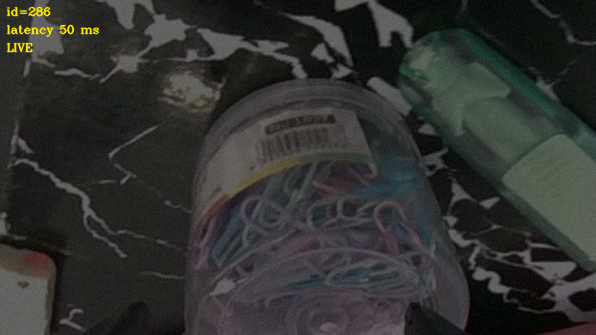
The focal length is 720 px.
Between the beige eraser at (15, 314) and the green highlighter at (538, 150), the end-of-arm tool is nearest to the green highlighter.
